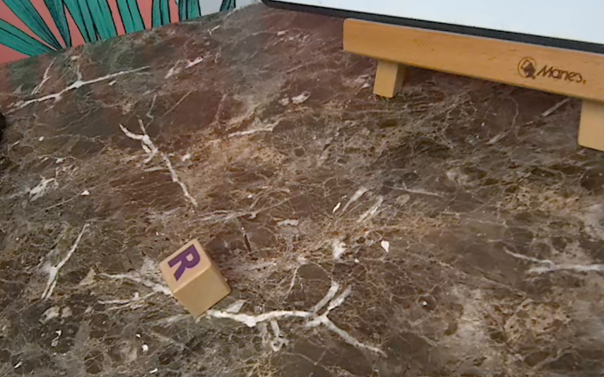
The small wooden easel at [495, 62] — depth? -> Roughly 298 millimetres from the viewpoint.
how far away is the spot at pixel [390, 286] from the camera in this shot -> The depth is 276 millimetres.
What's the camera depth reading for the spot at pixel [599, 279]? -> Close to 239 millimetres.
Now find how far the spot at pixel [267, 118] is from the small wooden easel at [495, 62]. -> Looks like 199 millimetres.
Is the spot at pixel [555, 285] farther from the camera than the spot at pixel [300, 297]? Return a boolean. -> false
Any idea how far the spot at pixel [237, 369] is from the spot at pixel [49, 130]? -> 405 millimetres or so.
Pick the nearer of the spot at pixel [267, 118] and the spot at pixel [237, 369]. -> The spot at pixel [237, 369] is closer to the camera.
